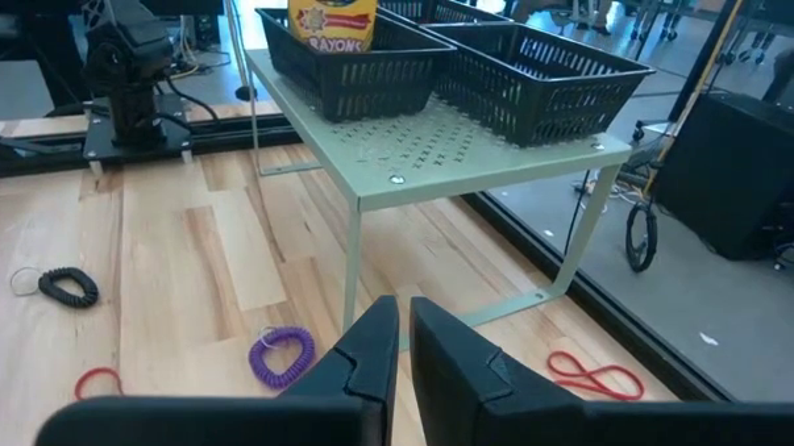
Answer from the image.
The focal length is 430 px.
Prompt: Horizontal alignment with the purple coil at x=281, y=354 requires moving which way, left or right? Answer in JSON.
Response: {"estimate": "left"}

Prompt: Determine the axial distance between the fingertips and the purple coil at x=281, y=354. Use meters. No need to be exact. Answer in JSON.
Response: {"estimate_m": 0.18}

